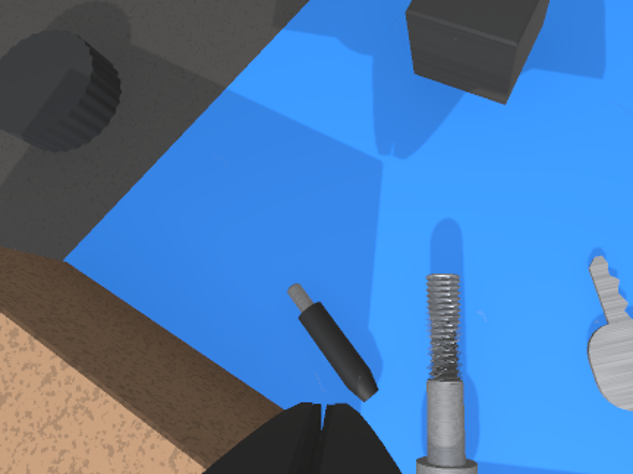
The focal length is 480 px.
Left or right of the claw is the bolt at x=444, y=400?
Right.
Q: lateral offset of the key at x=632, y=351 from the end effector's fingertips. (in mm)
Right 94 millimeters.
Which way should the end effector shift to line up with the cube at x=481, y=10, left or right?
Right.
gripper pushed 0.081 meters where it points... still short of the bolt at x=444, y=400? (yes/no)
No.
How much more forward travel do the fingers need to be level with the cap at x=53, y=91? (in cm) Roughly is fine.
~11 centimeters.
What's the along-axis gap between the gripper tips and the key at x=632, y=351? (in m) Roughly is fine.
~0.05 meters.
